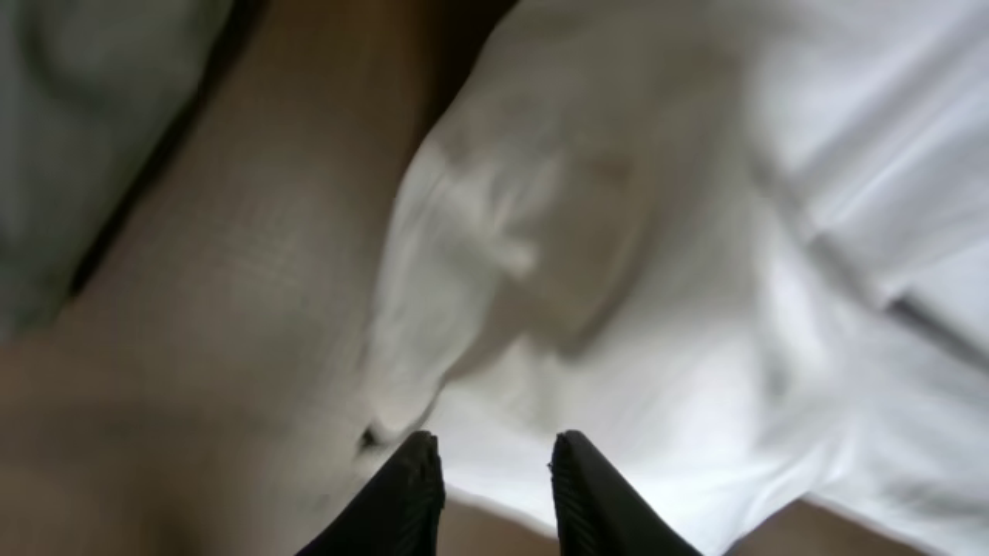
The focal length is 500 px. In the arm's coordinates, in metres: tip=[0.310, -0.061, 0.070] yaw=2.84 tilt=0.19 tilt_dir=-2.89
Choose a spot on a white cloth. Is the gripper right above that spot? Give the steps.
White cloth: pixel (696, 179)
Where the gripper would land: (458, 296)
Offset right in the picture ≈ 0.078 m
Offset up in the picture ≈ 0.039 m
Picture right, in the arm's axes = (cos(yaw), sin(yaw)) = (cos(2.84), sin(2.84)) = (-0.955, 0.297)
Picture up, in the arm's axes = (-sin(yaw), cos(yaw)) = (-0.297, -0.955)
Move = offset right × picture right + offset up × picture up = 0.078 × (-0.955, 0.297) + 0.039 × (-0.297, -0.955) = (-0.086, -0.014) m
Target = tip + move = (0.310, -0.061) + (-0.086, -0.014) = (0.224, -0.075) m
Length of the move = √((-0.086)² + (-0.014)²) = 0.087 m
Lined up (within 0.02 m)? 0.087 ≥ 0.02, so no
